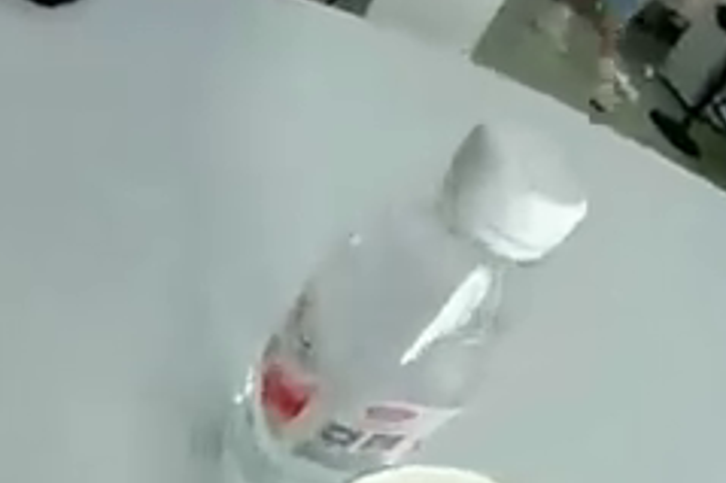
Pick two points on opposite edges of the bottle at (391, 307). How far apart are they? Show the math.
Actual size: about 5.4 cm
Edge pixels: (322, 261), (481, 367)
Apparent size = sqrt((481 - 322)^2 + (367 - 261)^2) = 191 px
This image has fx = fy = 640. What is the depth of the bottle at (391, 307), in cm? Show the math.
Depth = focal length * actual size / apparent size = 640 * 5.4 / 191 = 18.1 cm
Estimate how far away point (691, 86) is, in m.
3.133
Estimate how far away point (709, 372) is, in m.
0.441
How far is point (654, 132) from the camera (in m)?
2.803
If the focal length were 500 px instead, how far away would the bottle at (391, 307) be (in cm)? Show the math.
Depth = focal length * actual size / apparent size = 500 * 5.4 / 191 = 14.1 cm
